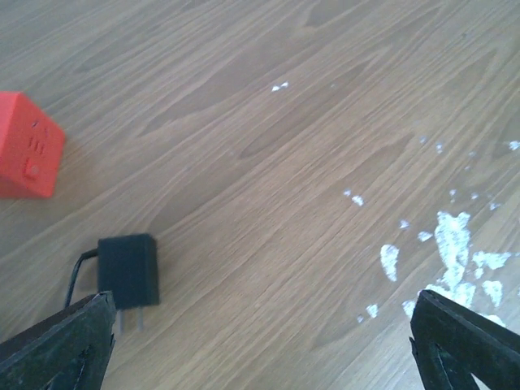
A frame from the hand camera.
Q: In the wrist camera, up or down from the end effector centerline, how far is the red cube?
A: Go 1.4 centimetres up.
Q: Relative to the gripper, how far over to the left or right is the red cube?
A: About 16.2 centimetres to the left.
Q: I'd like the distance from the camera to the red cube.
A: Roughly 22.3 centimetres from the viewpoint.
